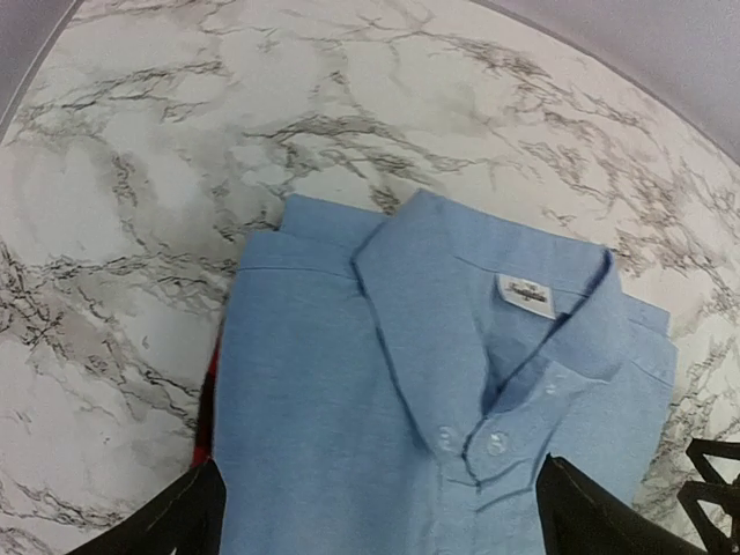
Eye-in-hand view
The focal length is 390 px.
So is the collar @ 407,265 left of the fingers, or right of them?
Answer:
For alignment with the collar @ 407,265, the direction of travel is right.
In camera terms, does the TCP go up or down to point at the collar @ 407,265?
Answer:
For the fingers to point right at the collar @ 407,265, the wrist-cam view says move up.
Work out how far left or right the blue shirt @ 394,401 is from the claw. In centimetres, please.
Answer:
Relative to the jaws, the side-to-side position of the blue shirt @ 394,401 is 0.7 cm right.
How much more must the gripper move forward for its fingers to be level with the blue shirt @ 394,401? In centimetres, please.
Answer:
The axial distance from the jaws to the blue shirt @ 394,401 is 6.8 cm.
From the camera, how far is the collar @ 407,265? In centimetres, please.
Answer:
The depth of the collar @ 407,265 is 17.3 cm.
